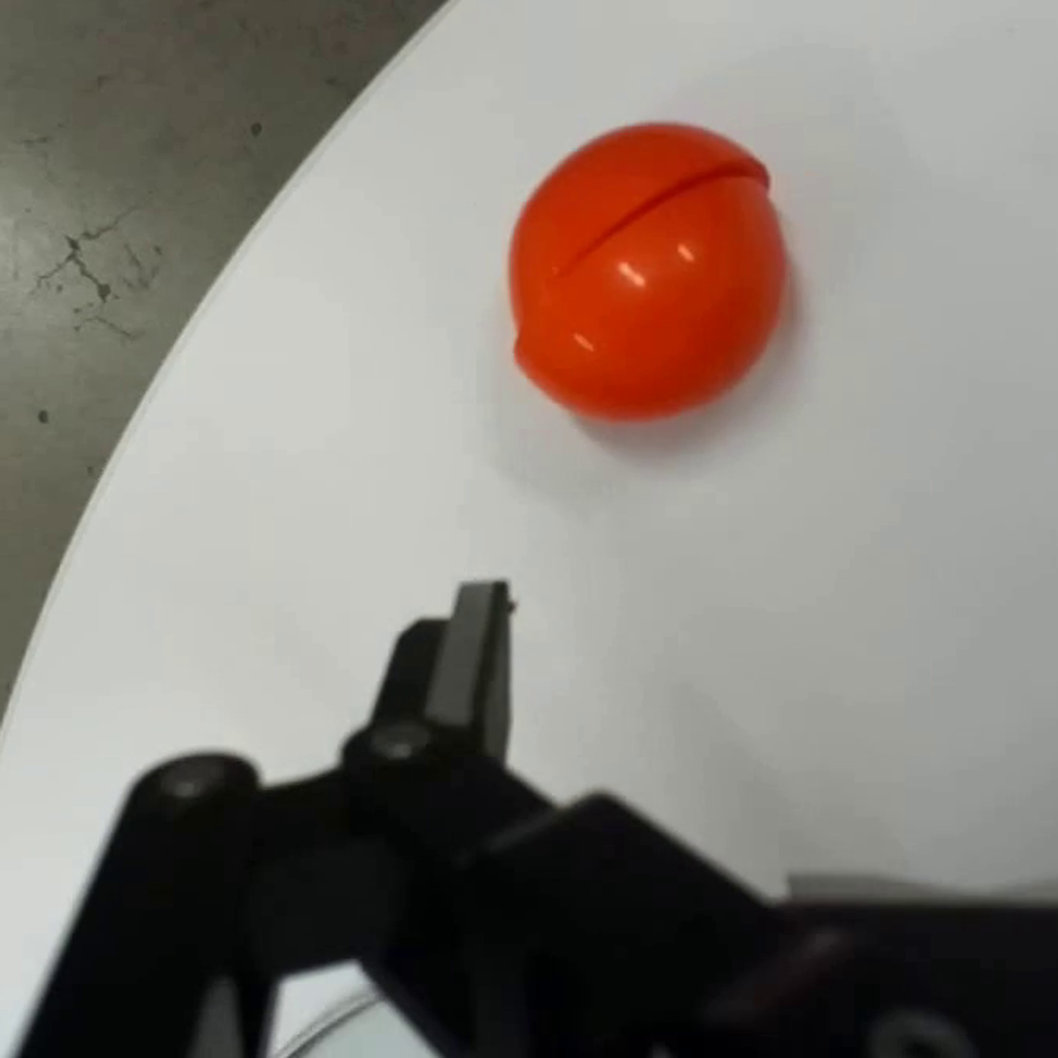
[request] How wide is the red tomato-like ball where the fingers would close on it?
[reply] Approx. 54 millimetres.
